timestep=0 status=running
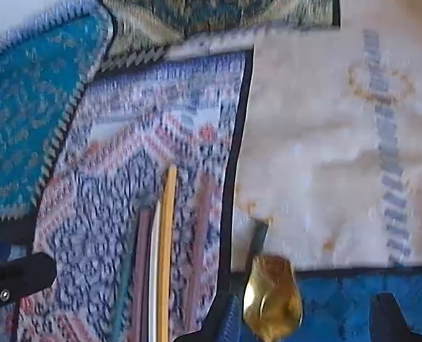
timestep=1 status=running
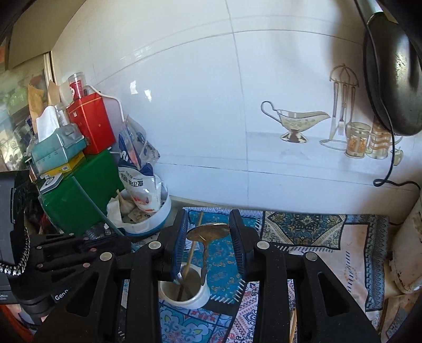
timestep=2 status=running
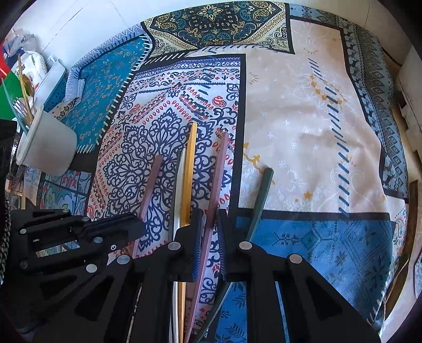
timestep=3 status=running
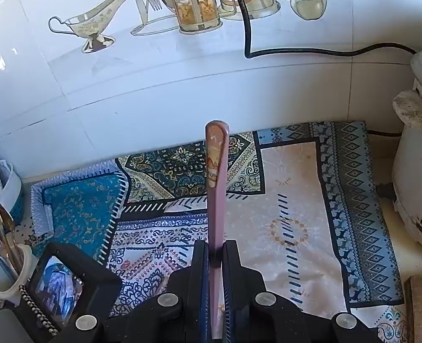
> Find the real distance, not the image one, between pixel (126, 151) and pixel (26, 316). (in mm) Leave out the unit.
333
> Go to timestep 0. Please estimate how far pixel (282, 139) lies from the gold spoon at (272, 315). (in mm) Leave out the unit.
120
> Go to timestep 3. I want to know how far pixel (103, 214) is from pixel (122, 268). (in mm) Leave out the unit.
128
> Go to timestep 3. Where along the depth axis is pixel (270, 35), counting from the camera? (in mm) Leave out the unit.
289
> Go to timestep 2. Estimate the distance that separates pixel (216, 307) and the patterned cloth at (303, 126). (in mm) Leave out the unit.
178
